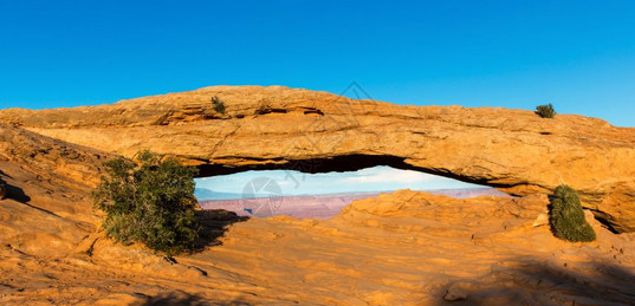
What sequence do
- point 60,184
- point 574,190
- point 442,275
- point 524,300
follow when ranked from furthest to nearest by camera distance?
point 574,190 > point 60,184 > point 442,275 > point 524,300

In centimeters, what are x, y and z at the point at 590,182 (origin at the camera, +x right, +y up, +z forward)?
(1684, -181, 2266)

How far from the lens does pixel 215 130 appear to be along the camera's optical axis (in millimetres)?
24966

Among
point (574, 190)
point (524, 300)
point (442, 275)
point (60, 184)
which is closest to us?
point (524, 300)

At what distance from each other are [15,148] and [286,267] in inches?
531

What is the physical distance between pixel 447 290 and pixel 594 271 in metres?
7.09

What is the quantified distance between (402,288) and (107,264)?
8795mm

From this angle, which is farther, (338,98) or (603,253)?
(338,98)

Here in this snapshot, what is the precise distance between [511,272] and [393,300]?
527 centimetres

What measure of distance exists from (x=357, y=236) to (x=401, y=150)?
7.62 m

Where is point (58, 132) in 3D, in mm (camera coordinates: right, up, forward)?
(-17606, 1373, 24046)

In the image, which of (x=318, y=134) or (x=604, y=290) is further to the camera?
(x=318, y=134)

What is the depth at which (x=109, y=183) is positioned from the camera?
39.8 feet

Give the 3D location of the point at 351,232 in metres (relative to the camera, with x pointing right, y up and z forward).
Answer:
(1.94, -4.51, 20.64)

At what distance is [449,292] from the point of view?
10.6 meters

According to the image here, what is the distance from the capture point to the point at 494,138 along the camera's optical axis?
78.0 ft

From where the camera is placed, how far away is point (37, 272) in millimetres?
8577

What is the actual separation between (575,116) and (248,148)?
923 inches

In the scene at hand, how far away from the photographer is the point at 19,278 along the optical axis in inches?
313

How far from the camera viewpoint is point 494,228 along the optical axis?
66.8 ft

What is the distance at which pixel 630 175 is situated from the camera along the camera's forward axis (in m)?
22.4

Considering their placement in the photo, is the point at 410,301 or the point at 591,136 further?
the point at 591,136

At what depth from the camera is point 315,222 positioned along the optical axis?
22666mm
